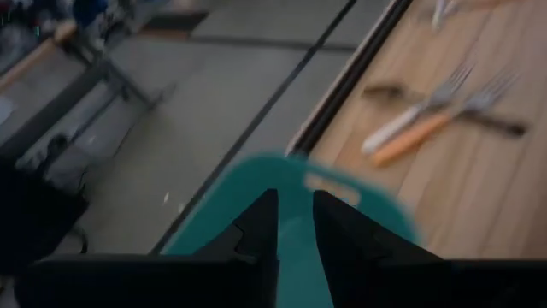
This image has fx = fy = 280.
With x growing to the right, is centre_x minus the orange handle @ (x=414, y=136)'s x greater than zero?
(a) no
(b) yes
(a) no

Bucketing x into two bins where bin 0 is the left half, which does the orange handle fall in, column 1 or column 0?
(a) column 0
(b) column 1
(b) column 1

